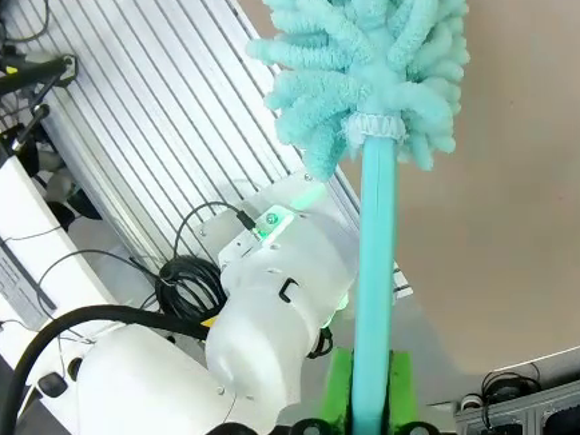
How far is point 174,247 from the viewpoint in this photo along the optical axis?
31.26 inches

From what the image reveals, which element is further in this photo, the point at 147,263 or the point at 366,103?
the point at 147,263

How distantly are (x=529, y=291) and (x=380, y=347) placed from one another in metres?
0.397

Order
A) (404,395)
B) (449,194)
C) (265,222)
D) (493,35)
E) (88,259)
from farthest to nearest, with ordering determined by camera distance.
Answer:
1. (88,259)
2. (265,222)
3. (449,194)
4. (493,35)
5. (404,395)

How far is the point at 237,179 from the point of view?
2.256 feet

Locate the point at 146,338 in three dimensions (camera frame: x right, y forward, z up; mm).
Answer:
(-130, 413, -107)

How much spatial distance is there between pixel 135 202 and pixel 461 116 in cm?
56.0

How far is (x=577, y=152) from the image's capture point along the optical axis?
1.237 ft

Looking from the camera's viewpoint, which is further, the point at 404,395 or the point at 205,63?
the point at 205,63

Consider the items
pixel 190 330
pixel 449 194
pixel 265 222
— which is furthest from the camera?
pixel 265 222

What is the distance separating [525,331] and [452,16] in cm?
43.5

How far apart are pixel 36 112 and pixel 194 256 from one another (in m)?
0.345

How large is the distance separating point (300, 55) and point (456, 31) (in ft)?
0.178

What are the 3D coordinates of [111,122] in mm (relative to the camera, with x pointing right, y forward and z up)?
(-285, 727, 152)

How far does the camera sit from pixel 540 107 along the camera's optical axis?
37.4cm

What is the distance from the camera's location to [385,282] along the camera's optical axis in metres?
0.132

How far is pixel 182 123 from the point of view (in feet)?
2.237

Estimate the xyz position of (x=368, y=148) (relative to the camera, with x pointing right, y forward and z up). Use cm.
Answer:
(2.2, 13.6, 2.0)

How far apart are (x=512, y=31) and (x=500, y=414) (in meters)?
1.496

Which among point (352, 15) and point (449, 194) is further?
point (449, 194)

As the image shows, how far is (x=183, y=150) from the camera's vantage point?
2.300 ft

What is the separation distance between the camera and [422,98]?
5.27 inches

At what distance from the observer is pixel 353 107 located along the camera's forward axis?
0.457 ft
